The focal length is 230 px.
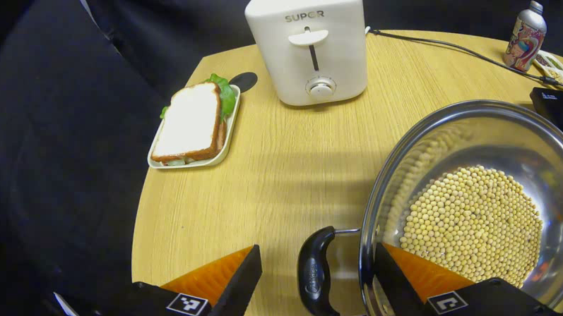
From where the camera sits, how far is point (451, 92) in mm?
242

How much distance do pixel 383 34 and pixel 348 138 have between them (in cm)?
30.5

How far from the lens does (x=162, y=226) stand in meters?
0.260

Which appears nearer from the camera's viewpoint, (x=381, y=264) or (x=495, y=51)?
(x=381, y=264)

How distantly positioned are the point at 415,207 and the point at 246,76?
35.0 cm

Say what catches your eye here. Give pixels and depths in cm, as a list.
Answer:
- white toaster (307,39): 18.8 cm
- small tray (226,145): 27.3 cm

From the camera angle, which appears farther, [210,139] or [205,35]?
[205,35]

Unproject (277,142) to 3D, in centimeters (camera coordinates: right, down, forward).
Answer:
(-0.6, -2.2, 27.6)

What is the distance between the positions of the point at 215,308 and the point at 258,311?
14.2cm

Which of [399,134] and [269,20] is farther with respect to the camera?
[399,134]

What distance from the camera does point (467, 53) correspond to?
0.274 m

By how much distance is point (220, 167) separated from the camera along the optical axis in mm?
281

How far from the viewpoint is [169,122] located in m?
0.296

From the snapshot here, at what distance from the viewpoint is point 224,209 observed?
0.812ft

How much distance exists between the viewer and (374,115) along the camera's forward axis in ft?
0.847

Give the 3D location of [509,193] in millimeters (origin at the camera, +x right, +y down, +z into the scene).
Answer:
(231, 45, 141)

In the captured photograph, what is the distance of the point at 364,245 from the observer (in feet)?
0.408
